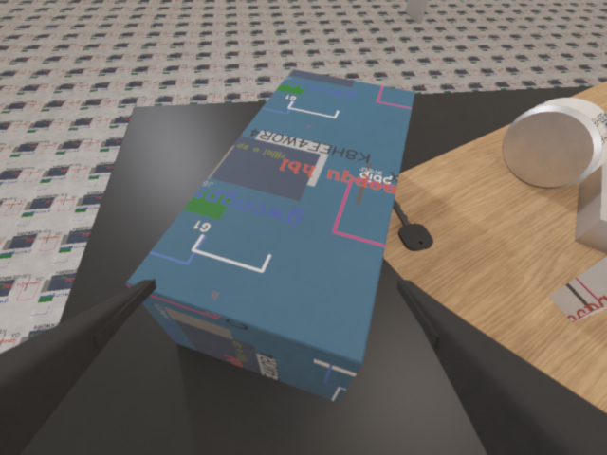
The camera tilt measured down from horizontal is 51°.
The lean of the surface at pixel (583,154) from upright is 0°.
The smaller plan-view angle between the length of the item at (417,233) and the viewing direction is 17°.
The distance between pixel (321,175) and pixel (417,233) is 12.9 cm.
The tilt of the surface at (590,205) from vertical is 0°.
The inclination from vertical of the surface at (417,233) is 90°.
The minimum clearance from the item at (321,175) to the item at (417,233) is 0.8 cm.
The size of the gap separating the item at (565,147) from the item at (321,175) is 11.7 cm.
